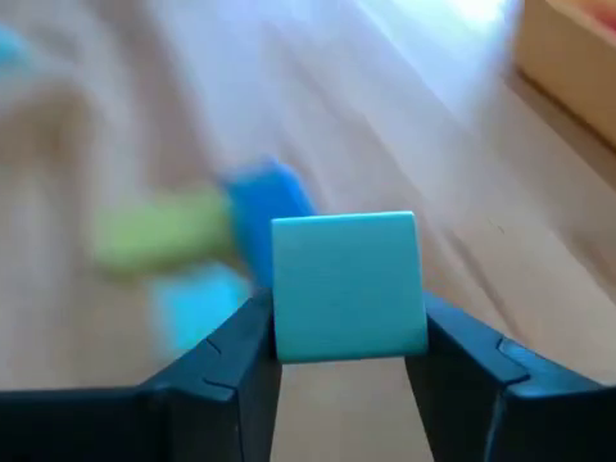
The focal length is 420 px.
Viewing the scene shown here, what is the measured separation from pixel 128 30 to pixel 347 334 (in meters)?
0.317

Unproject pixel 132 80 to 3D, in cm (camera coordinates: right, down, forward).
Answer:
(-11.6, -10.0, 27.6)

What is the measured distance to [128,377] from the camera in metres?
0.169

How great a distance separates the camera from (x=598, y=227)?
0.650 ft

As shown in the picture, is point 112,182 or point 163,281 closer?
point 163,281

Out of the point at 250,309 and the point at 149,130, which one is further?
the point at 149,130

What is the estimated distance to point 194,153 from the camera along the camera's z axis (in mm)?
236

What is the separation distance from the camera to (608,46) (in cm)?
19.1

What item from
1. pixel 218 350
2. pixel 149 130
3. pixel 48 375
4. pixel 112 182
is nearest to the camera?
pixel 218 350

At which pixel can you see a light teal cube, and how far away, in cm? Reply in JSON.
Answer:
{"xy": [348, 286], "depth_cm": 8.3}

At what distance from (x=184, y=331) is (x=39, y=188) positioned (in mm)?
143

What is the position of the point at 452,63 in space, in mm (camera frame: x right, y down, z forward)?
(94, -109, 271)

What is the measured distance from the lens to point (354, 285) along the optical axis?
83 millimetres

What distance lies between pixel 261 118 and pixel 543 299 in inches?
6.92

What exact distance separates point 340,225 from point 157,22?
30.1 centimetres

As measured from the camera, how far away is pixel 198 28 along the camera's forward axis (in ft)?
1.003

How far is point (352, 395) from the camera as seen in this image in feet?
0.531

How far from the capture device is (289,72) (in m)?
0.272
